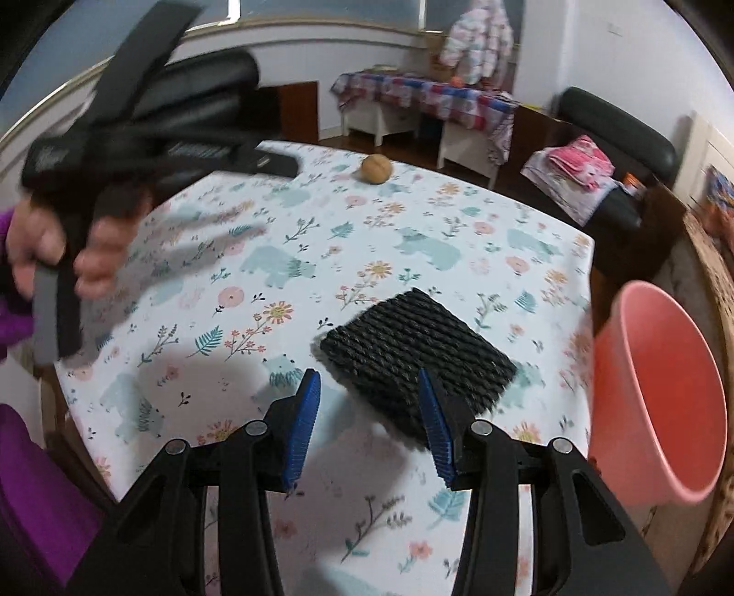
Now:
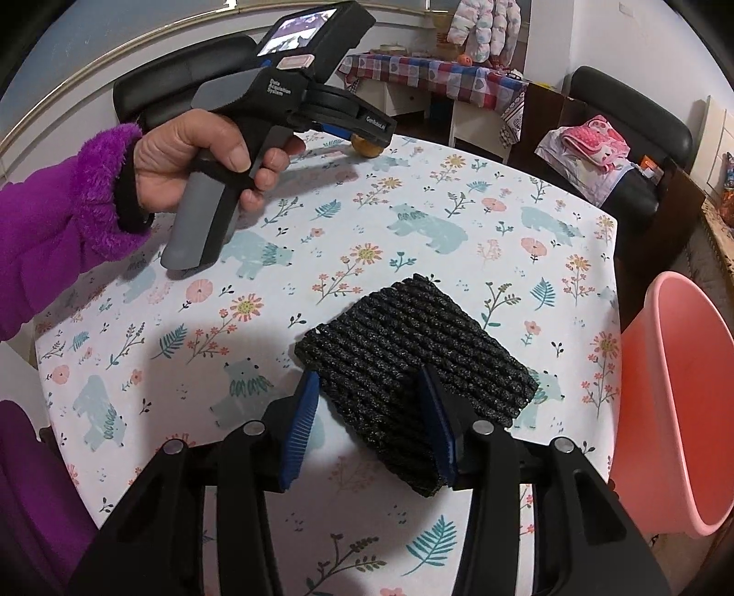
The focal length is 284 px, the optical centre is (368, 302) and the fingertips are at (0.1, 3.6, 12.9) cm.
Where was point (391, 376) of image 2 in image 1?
[397, 366]
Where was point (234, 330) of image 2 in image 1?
[269, 331]
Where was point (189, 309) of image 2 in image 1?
[222, 313]
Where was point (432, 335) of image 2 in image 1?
[431, 334]
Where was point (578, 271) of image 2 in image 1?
[556, 283]
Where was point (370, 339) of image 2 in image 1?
[380, 338]
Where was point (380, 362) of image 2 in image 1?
[388, 356]
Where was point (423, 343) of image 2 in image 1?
[423, 340]
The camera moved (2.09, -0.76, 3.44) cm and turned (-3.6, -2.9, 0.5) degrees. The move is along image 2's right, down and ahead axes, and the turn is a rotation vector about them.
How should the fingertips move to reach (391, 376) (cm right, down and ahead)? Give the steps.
In image 1: (397, 366)
Lens distortion: small
With the camera's turn undone = (397, 366) rotated by (3.6, 2.9, -0.5) degrees = (412, 348)
Disparity in y = 348 − 376 = -28 px
Pixels from centre = 348 − 302 = 46 px
Depth = (focal length × move down − pixels from centre × move ahead) / disparity = (284 × (-0.76) − 46 × 3.44) / (-28) = (-215.84 − 158.24) / (-28) = -374.08 / (-28) = 13.4 cm
Right of the camera = (x − centre x) × depth / focal length = (391 − 368) × 13.4 / 284 = 1.1 cm
Down from the camera = (y − centre y) × depth / focal length = (376 − 302) × 13.4 / 284 = 3.5 cm
Offset = (right, down, depth) − fingertips = (1.1, 3.5, 13.4) − (0.1, 3.6, 12.9) = (1.0, -0.1, 0.5) cm
Between the fingers? yes
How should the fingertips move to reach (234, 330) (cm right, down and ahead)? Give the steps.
In image 1: (269, 331)
Lens distortion: too large to triangulate
Depth by eye ≈ 15.1 cm
Right of the camera ≈ -7.8 cm
Down from the camera ≈ 1.7 cm
Offset = (right, down, depth) − fingertips = (-7.8, 1.7, 15.1) − (0.1, 3.6, 12.9) = (-7.9, -1.9, 2.2) cm
Between the fingers? no
